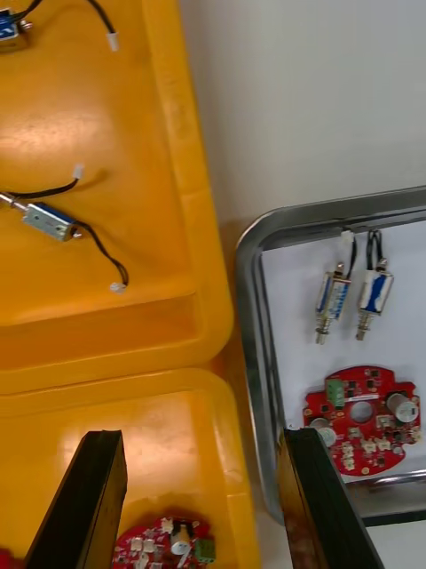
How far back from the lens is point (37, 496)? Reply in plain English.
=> In this image, the depth of point (37, 496) is roughly 29.7 centimeters.
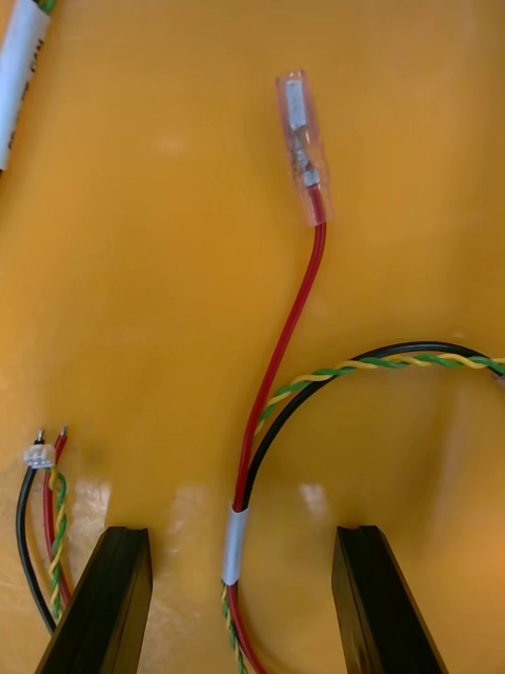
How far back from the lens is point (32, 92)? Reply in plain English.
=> In this image, the depth of point (32, 92) is roughly 6.7 centimeters.
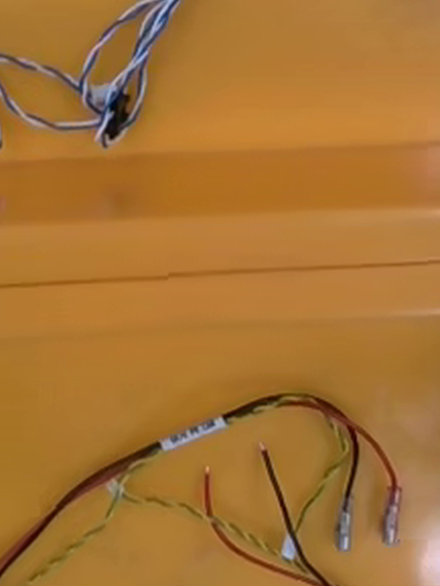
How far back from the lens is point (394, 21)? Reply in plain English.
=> In this image, the depth of point (394, 21) is roughly 25.4 centimeters.
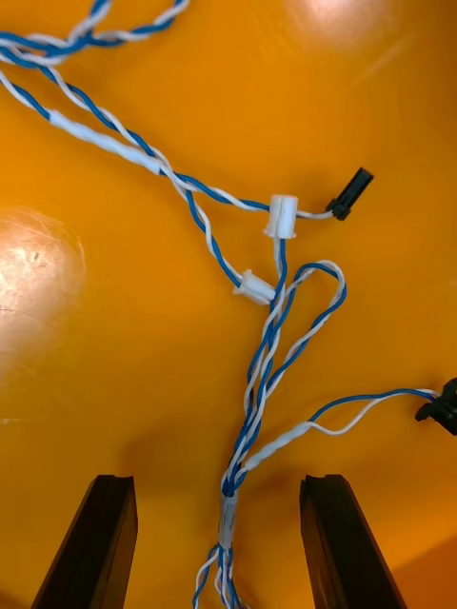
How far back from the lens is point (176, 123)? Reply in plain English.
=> In this image, the depth of point (176, 123) is roughly 7.8 centimeters.
